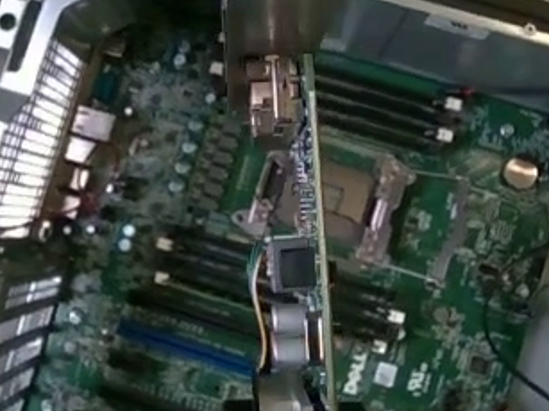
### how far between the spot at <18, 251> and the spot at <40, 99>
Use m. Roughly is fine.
0.09 m.

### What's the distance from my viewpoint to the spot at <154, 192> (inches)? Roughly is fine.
18 in.

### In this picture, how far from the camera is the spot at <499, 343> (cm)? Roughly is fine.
44 cm.

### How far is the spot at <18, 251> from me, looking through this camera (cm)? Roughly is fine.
39 cm.

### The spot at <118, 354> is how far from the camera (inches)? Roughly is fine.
18 in.

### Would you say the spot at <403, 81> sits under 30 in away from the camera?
Yes.

